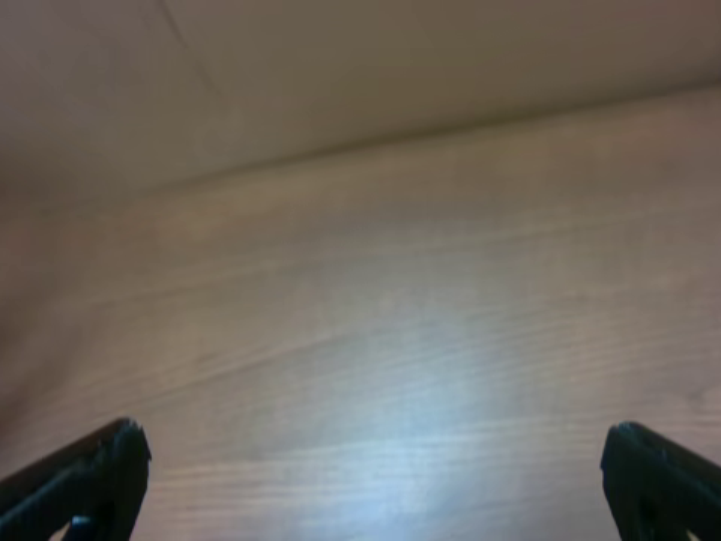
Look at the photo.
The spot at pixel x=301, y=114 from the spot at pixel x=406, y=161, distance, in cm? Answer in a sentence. The 3D distance between the spot at pixel x=301, y=114 and the spot at pixel x=406, y=161 comes to 15.0cm.
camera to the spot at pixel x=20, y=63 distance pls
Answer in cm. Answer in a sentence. Relative to the camera, the spot at pixel x=20, y=63 sits at a depth of 46.7cm.
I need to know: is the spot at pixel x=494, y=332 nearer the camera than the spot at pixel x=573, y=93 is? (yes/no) Yes.
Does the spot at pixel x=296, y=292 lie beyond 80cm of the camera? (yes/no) No.
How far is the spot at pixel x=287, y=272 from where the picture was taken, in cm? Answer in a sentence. Along the camera's viewing axis, the spot at pixel x=287, y=272 is 60.5cm out.
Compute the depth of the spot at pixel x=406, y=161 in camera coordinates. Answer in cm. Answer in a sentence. In this image, the depth of the spot at pixel x=406, y=161 is roughly 64.6cm.
